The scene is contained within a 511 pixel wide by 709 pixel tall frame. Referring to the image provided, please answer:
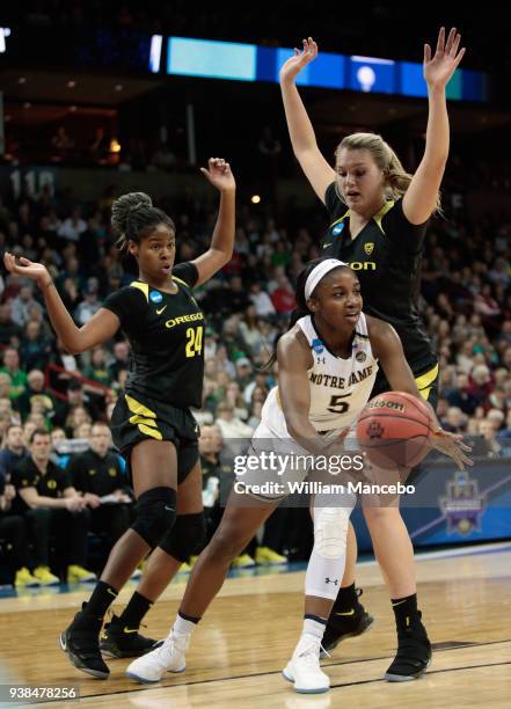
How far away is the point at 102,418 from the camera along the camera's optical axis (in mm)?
11305

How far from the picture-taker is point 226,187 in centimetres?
554

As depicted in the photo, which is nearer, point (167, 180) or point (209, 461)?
point (209, 461)

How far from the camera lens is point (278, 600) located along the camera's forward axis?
7137 millimetres

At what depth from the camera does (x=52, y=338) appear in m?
13.0

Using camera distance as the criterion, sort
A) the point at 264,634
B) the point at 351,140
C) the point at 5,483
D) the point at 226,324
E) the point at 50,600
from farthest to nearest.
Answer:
the point at 226,324 → the point at 5,483 → the point at 50,600 → the point at 264,634 → the point at 351,140

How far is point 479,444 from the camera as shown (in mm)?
11344

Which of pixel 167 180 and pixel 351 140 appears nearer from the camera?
pixel 351 140

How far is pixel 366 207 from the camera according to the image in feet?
15.2

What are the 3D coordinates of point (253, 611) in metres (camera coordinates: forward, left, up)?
(6.65, 0.01, -1.52)

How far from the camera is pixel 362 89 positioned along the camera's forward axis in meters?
19.9

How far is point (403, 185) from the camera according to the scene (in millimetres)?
4758

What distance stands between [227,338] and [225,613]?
7970 mm

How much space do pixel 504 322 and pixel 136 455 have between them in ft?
43.6

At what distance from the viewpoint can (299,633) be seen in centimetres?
575

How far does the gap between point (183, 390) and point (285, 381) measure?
0.86 m

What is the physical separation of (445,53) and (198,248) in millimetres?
12707

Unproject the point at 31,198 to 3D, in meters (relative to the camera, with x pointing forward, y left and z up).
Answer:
(17.16, 3.41, 2.38)

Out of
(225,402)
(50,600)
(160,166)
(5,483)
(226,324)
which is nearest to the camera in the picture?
(50,600)

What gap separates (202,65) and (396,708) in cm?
1571

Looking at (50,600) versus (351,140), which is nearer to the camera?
(351,140)

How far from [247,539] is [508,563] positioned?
15.6 feet

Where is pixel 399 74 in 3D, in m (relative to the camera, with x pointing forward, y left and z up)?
(20.11, -2.57, 5.01)
